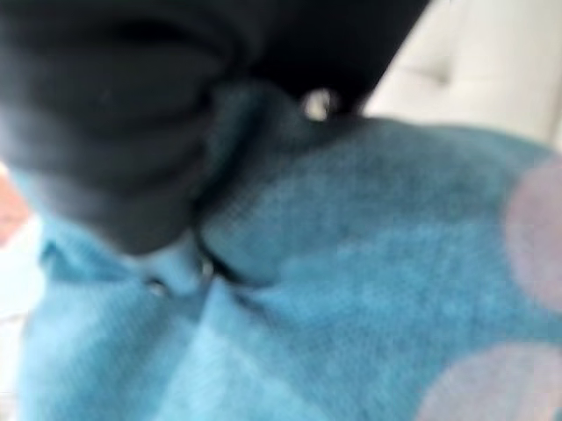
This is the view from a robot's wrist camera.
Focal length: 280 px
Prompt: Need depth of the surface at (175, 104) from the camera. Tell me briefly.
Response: 58 mm or so.

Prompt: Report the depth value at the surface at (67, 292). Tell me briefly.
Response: 103 mm from the camera.

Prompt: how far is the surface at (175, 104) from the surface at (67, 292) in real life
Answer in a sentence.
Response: That's roughly 87 mm.

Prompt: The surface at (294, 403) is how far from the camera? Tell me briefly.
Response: 81 mm, roughly.

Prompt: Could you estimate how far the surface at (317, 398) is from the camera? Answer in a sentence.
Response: It's roughly 79 mm from the lens.

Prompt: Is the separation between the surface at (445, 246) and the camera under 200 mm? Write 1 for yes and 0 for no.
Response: 1

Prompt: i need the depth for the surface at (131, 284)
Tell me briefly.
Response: 98 mm, roughly.

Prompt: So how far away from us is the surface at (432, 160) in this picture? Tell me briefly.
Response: About 91 mm.

